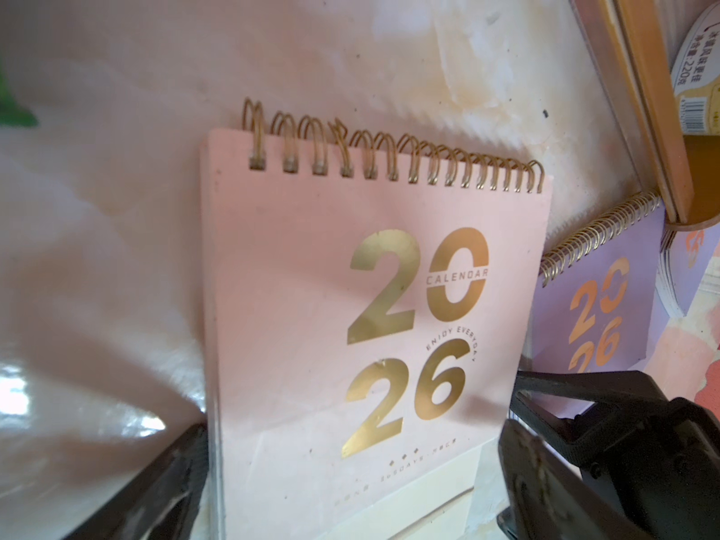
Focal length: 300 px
Tell me the distance from the viewpoint to the spot at (x=233, y=241).
7.6 cm

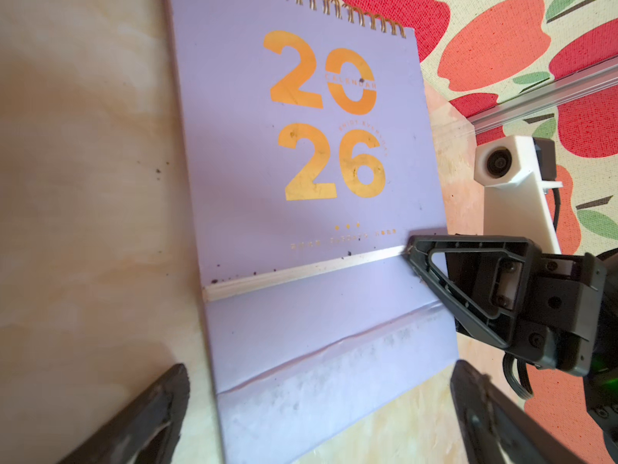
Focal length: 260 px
Tell me the distance from the viewpoint to the spot at (x=331, y=153).
13.8 cm

